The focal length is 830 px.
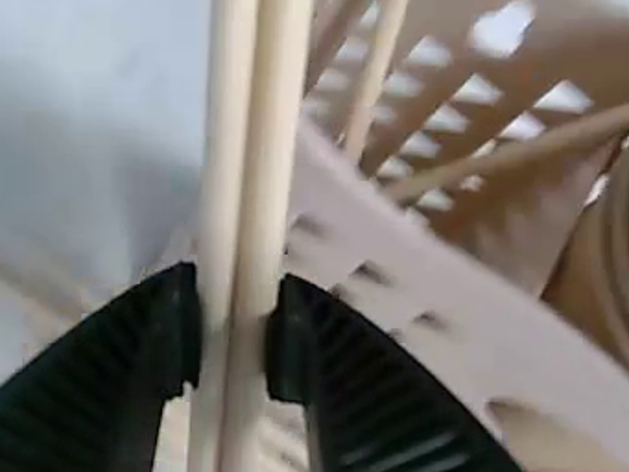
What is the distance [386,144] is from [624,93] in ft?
0.246

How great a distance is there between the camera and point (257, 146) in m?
0.120

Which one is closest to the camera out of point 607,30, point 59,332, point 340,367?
point 340,367

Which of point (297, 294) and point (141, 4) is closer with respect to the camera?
point (297, 294)

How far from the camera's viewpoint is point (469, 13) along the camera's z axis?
0.213 m

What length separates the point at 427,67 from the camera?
23.2 centimetres

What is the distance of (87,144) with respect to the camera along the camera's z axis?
0.288 metres

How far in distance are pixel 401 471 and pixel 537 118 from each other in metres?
0.161

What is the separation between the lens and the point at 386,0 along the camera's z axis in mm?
207

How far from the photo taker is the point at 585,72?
0.697ft

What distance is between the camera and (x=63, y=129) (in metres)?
0.287

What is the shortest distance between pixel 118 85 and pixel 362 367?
0.216m

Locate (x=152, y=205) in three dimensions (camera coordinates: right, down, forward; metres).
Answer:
(-0.057, -0.011, 0.289)

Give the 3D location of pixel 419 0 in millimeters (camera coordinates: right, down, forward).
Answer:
(27, -61, 215)

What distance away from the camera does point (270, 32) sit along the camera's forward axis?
11.3 centimetres

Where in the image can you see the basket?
(482, 325)

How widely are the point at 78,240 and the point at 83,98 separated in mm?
54

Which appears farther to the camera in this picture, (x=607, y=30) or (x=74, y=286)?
(x=74, y=286)
